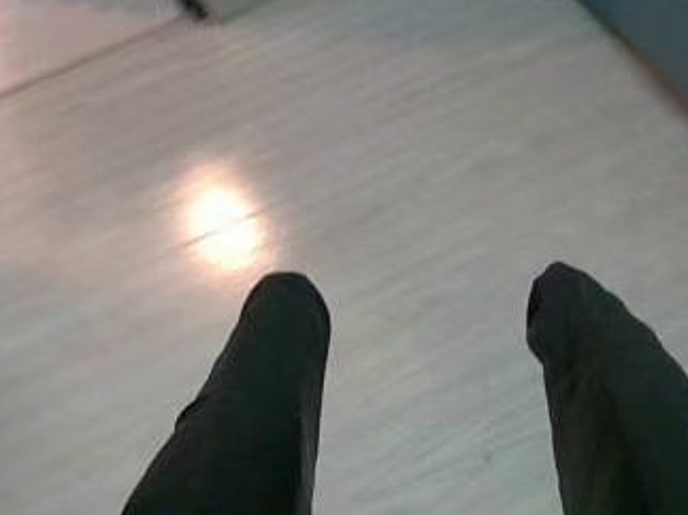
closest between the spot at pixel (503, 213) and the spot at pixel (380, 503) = The spot at pixel (380, 503).
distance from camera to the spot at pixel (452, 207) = 37.8 inches.
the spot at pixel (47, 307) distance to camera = 40.1 inches.
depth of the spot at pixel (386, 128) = 41.2 inches.
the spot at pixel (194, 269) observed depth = 39.3 inches.
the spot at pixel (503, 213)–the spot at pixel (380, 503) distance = 13.0 inches.
